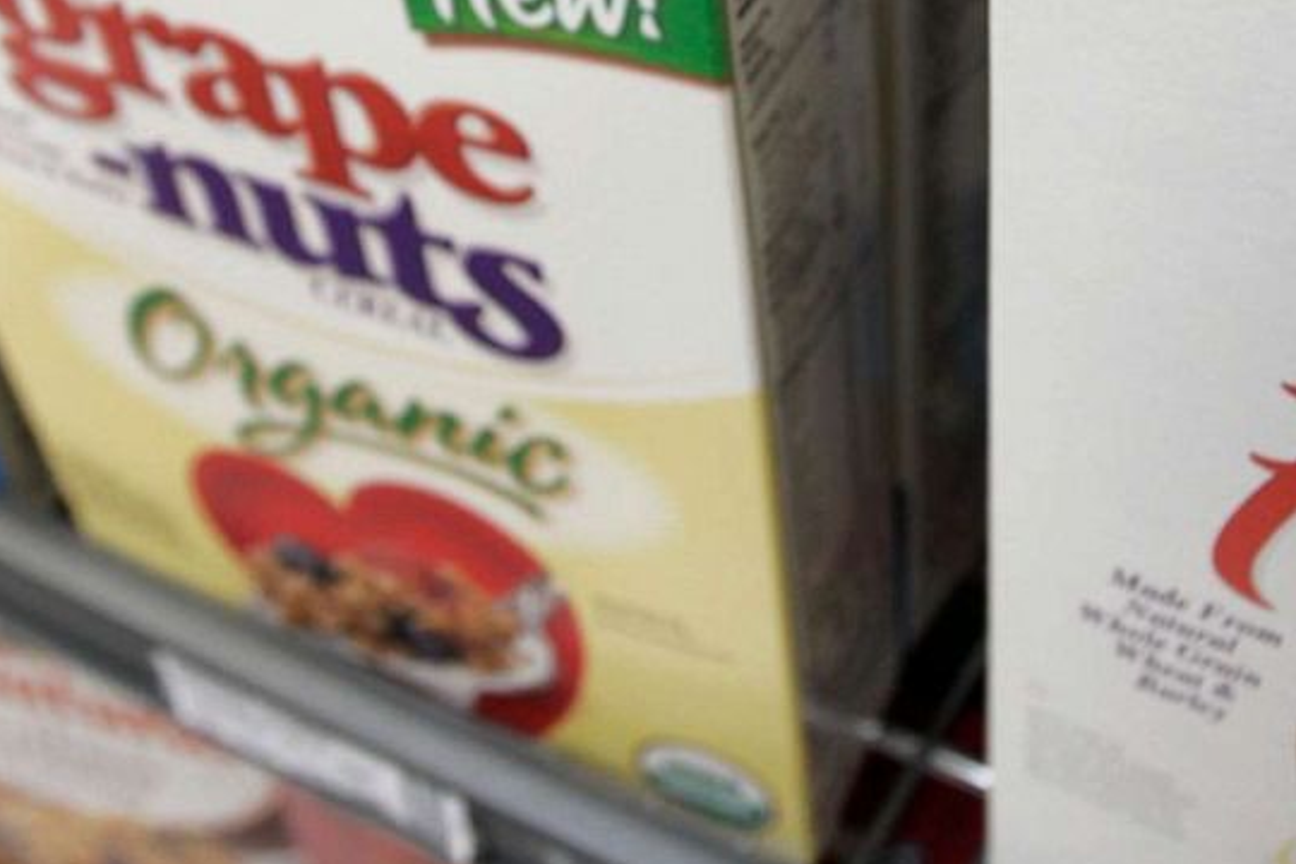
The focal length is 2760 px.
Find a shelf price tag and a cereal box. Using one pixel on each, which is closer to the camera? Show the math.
Shelf price tag: at (318, 759), depth ≈ 53.0 cm
Cereal box: at (387, 135), depth ≈ 40.9 cm
Compare the depths: 40.9 < 53.0
Answer: cereal box
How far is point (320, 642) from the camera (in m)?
0.528
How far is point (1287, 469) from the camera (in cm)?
36.5
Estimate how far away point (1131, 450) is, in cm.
37.8
